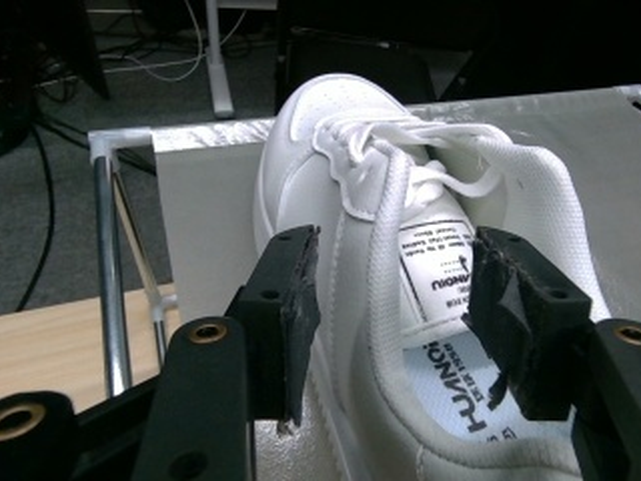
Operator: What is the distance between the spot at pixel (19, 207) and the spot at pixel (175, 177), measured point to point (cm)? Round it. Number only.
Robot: 127
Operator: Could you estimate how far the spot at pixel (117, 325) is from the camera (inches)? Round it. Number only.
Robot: 8
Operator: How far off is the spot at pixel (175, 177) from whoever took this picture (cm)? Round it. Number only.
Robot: 26
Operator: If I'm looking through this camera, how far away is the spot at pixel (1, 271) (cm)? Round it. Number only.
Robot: 114
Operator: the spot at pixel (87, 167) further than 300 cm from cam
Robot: no
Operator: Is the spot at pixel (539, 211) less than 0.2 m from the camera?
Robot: yes
